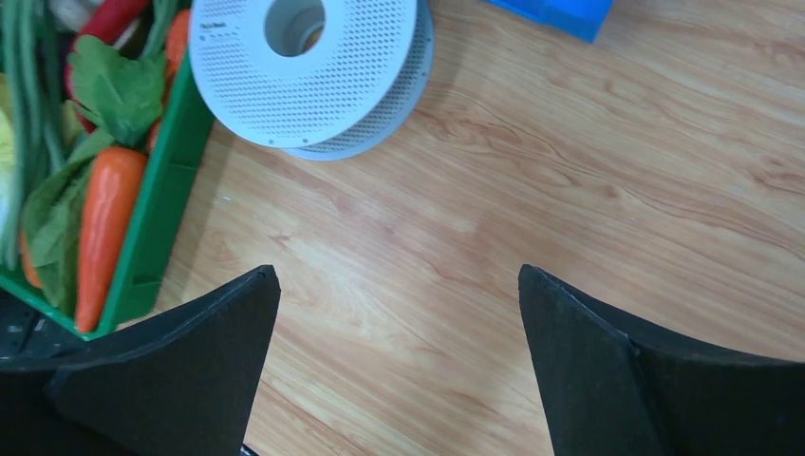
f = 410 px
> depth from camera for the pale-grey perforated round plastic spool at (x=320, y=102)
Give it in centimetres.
~31.1 centimetres
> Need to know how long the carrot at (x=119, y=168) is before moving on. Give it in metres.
~0.170 metres
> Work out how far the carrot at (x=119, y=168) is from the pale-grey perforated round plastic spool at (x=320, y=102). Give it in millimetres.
~196 millimetres
